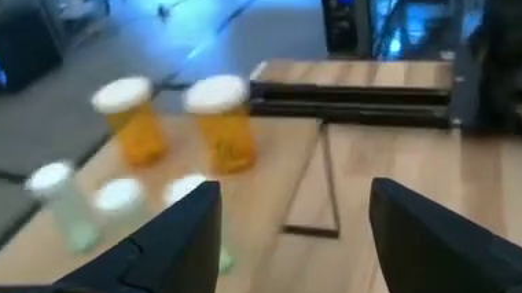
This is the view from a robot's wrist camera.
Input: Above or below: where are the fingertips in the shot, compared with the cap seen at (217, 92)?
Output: below
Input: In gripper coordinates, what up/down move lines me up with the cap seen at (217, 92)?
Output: down: 36 mm
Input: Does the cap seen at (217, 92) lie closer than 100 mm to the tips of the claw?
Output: no
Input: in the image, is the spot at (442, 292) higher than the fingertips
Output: no
